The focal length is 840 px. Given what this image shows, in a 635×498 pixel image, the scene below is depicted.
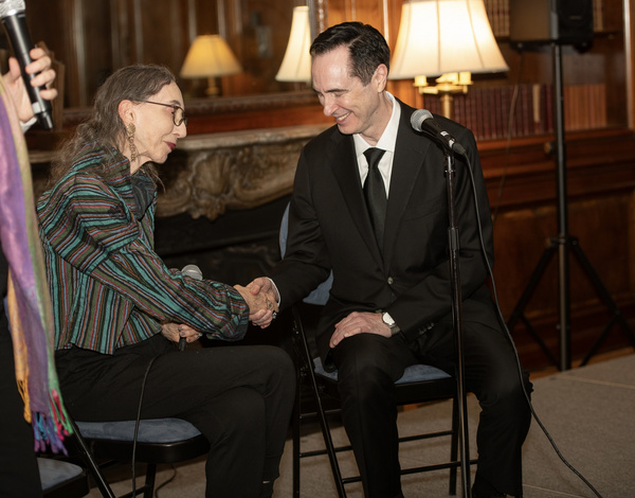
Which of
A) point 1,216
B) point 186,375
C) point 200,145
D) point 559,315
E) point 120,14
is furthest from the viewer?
point 120,14

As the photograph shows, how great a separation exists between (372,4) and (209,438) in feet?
7.70

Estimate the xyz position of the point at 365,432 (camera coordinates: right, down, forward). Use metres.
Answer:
(0.13, 0.48, 2.19)

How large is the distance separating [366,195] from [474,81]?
2197 mm

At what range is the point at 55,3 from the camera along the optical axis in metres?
4.98

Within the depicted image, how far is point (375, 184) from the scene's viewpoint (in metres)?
2.54

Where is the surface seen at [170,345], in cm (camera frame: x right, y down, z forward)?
(-41, 27, 233)

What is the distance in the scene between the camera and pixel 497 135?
4449mm

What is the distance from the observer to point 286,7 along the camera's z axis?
4.54m

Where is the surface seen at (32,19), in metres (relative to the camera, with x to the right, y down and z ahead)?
(-1.62, -1.30, 4.77)

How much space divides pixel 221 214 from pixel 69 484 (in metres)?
2.13

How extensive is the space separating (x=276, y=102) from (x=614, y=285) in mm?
2214

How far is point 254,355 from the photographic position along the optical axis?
2094 mm

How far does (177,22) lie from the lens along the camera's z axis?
539cm

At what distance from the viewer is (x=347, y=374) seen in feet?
7.36

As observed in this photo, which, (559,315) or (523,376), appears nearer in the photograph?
(523,376)

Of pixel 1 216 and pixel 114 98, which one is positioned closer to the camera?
pixel 1 216

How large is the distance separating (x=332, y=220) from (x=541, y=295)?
7.87 feet

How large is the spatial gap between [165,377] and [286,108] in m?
2.58

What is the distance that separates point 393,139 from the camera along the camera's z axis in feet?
8.39

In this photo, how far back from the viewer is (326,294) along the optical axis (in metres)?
2.64

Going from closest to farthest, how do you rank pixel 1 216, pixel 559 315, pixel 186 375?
pixel 1 216, pixel 186 375, pixel 559 315

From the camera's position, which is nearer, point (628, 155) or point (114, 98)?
point (114, 98)
